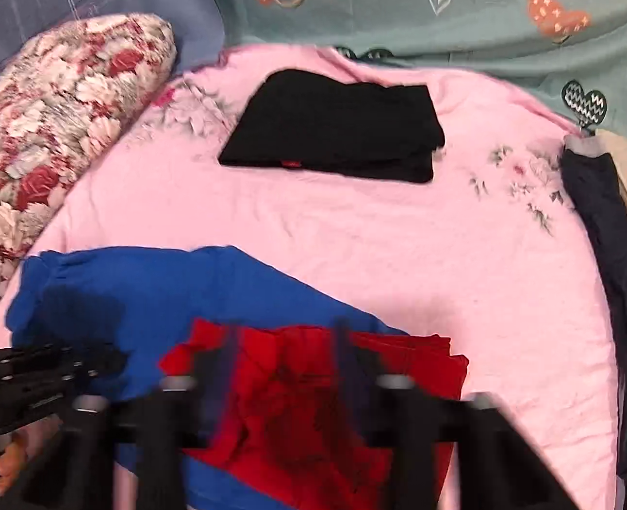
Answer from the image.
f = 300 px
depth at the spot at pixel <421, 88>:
36.3 cm.
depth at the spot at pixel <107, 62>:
35.6 cm.
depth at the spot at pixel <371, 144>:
33.5 cm.
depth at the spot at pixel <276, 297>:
23.9 cm.
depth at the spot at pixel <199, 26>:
45.2 cm.
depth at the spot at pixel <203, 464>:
16.6 cm.
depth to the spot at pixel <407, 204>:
33.1 cm.
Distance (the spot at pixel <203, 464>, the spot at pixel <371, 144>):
35.9 cm.
